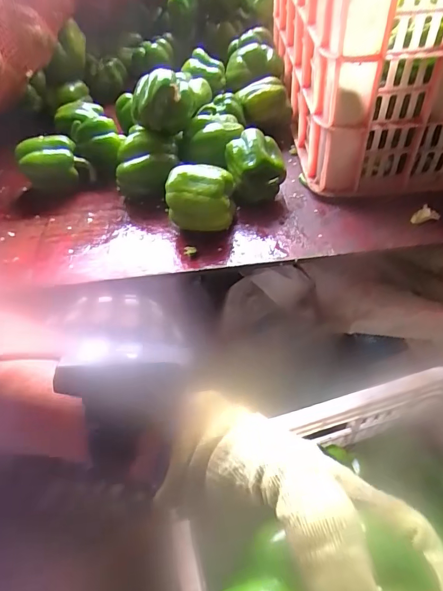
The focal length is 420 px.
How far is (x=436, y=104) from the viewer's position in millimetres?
473

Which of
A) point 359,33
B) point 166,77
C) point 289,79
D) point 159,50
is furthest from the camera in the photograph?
point 159,50

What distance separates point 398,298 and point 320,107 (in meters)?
0.260

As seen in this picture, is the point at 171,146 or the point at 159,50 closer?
the point at 171,146

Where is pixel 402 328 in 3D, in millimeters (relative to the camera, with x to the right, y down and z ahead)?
(241, 44, 555)

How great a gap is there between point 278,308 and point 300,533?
0.526 meters

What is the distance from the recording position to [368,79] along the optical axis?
45.3cm

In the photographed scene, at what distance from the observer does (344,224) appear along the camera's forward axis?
0.532 metres

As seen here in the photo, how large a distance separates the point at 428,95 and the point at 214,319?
0.446m

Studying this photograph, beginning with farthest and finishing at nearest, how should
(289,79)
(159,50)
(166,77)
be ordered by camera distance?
1. (159,50)
2. (289,79)
3. (166,77)

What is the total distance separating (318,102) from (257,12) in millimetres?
475

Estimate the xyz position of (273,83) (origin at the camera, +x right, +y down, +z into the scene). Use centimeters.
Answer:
(7.9, -32.4, 64.0)

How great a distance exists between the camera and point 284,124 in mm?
691

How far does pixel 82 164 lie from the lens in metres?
0.617

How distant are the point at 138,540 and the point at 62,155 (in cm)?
55.1

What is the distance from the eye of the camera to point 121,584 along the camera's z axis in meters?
0.572

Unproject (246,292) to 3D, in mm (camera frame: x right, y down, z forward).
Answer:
(40, -5, 681)

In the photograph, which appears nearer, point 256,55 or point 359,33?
point 359,33

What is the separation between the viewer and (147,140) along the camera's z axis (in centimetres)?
57.4

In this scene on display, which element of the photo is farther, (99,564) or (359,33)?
(99,564)

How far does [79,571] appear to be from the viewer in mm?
569

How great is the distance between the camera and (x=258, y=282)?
660 mm

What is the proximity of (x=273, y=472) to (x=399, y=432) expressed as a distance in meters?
0.406
